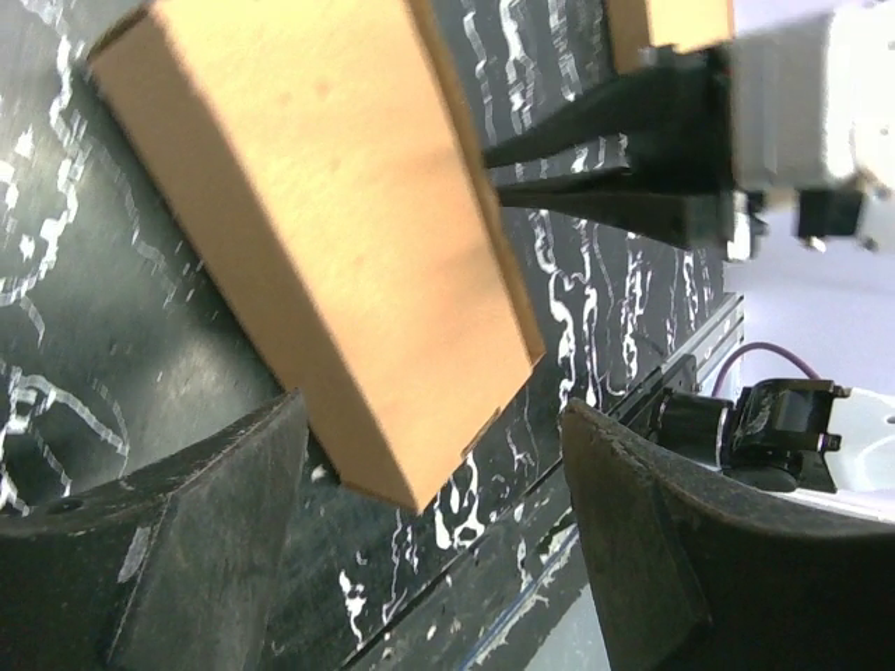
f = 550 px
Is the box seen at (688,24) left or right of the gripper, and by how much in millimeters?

Right 200 mm

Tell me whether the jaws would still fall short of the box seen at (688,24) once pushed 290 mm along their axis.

Yes

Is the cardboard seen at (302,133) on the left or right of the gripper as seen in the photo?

Left

